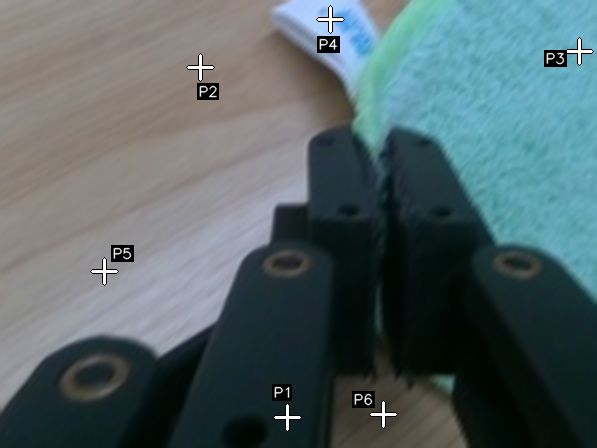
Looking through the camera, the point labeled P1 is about 0.054 metres away.
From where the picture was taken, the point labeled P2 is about 0.122 metres away.
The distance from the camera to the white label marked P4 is 0.110 metres.
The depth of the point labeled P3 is 0.120 metres.
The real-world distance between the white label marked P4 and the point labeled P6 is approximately 0.074 metres.
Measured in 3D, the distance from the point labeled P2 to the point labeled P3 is 0.083 metres.
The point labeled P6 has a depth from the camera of 0.102 metres.
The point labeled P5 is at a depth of 0.106 metres.
